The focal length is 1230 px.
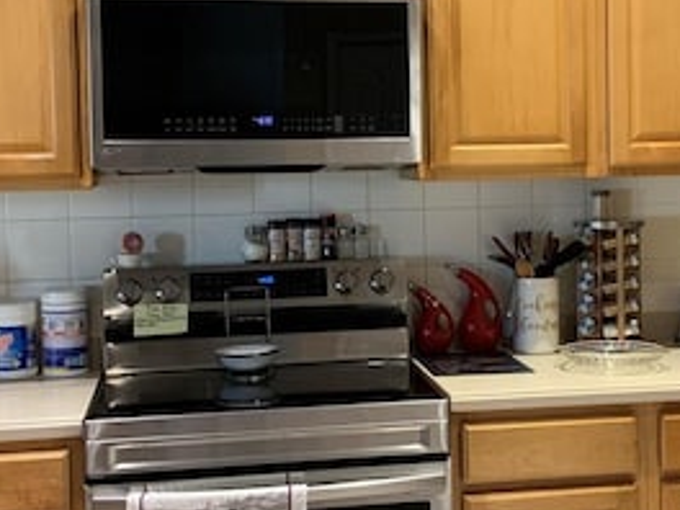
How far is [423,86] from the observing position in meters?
2.79

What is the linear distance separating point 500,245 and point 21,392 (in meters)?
1.22

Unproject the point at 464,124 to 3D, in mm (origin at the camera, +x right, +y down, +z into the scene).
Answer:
(291, -302, 2833)

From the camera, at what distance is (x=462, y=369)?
2.90 meters

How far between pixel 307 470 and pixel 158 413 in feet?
1.05

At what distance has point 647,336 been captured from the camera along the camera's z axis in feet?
10.7

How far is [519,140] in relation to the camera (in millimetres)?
2858

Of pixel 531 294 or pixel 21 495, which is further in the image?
pixel 531 294

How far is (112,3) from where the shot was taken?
8.69ft

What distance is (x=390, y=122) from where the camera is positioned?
108 inches

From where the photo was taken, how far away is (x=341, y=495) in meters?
2.51

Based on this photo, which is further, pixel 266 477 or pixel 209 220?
pixel 209 220

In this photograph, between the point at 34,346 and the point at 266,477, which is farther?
the point at 34,346

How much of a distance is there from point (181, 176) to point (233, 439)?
834 mm

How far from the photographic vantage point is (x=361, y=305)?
116 inches

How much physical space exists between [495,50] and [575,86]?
8.3 inches

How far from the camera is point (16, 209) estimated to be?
3059mm

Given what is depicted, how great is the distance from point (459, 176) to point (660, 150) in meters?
0.50

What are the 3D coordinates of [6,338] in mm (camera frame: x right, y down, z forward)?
(-767, 191, 2948)

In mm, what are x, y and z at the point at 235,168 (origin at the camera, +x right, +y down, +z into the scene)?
(-225, -190, 2715)
